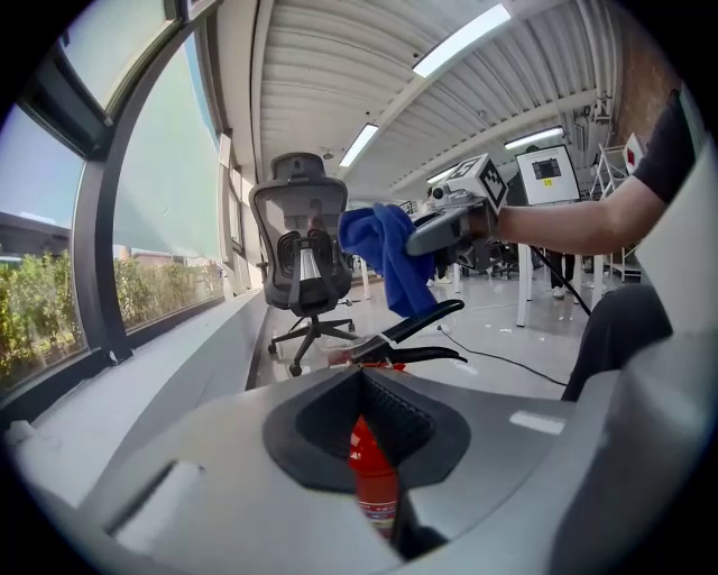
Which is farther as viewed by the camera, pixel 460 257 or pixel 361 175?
pixel 361 175

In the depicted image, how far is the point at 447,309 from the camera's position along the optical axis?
131mm

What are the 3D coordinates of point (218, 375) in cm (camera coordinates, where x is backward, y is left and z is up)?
(-39.3, 42.4, -28.0)

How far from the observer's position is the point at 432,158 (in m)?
3.309

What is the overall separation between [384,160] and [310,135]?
176.6cm

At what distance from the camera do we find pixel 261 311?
5.420 ft

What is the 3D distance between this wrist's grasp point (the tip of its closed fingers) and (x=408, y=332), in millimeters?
43

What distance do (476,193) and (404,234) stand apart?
12.1cm

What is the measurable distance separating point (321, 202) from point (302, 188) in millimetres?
125

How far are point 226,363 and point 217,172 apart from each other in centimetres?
213.3

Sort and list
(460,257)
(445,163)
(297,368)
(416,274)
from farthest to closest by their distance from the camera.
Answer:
(445,163)
(297,368)
(460,257)
(416,274)

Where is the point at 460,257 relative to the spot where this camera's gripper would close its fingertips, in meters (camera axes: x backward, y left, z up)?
(-0.130, -0.154, 0.095)

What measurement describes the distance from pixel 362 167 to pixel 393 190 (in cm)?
151.6

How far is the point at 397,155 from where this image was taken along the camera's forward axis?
3.154 m

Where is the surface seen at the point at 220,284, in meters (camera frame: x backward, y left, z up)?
(-1.298, 1.243, -0.005)

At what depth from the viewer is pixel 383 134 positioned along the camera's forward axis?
8.007 feet

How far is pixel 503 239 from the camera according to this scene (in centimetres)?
21.3

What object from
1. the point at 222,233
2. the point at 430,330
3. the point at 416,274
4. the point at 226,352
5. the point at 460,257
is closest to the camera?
the point at 416,274

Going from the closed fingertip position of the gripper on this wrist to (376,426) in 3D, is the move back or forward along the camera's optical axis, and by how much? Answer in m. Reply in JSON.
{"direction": "back", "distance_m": 0.028}

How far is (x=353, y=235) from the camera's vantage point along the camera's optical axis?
0.188 meters

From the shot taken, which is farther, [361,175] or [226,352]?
[361,175]

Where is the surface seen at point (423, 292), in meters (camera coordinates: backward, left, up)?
(-0.173, -0.071, -0.009)

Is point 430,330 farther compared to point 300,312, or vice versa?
point 430,330

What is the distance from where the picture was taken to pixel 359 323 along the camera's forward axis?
1472 millimetres

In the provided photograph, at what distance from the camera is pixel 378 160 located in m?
3.270

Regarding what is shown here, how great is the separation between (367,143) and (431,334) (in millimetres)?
3025

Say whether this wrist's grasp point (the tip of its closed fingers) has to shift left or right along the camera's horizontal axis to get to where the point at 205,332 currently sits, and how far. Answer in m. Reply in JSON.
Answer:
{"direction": "left", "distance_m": 0.519}
